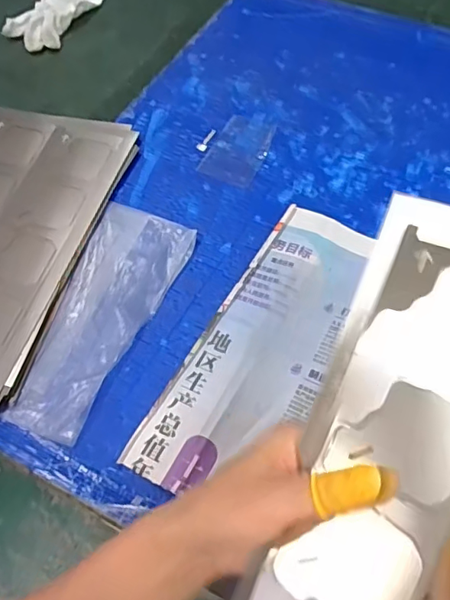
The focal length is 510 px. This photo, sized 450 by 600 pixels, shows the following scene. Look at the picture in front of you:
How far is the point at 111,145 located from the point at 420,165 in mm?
312

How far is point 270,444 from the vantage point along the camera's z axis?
0.280 m

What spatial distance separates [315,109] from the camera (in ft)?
1.818

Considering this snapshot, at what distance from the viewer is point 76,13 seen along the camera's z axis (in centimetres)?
65.8

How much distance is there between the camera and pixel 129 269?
45.9cm

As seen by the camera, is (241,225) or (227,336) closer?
(227,336)

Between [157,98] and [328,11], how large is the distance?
248 millimetres

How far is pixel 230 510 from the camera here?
0.266 m

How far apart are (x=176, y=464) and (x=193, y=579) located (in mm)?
96

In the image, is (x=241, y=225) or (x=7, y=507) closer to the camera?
(x=241, y=225)

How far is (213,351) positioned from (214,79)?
337 millimetres

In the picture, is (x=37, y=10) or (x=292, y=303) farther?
(x=37, y=10)

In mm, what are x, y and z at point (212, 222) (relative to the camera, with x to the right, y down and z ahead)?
(-11, -73, 490)

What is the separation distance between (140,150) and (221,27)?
0.709 ft

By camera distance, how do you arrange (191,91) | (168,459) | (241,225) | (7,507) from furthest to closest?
(7,507) → (191,91) → (241,225) → (168,459)

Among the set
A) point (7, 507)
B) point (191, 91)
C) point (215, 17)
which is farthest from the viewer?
point (7, 507)

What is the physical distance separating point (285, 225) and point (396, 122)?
178mm

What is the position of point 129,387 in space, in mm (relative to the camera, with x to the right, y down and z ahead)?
(-75, 70, 407)

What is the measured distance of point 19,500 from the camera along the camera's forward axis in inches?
44.24

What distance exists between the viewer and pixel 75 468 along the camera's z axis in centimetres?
38.4

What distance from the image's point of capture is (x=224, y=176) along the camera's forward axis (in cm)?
51.5

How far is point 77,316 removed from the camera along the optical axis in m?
0.438

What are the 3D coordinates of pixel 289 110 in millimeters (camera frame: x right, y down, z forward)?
(69, -203, 556)
